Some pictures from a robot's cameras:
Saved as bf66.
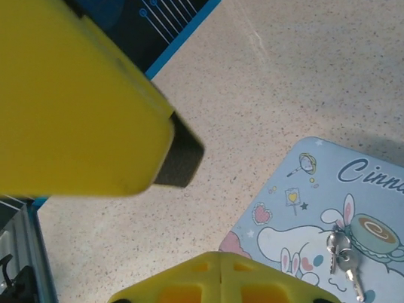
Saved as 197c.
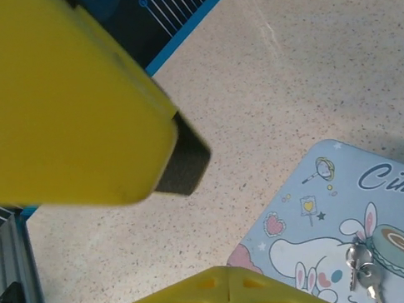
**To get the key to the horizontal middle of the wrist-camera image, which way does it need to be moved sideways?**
Left

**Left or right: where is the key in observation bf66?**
Right

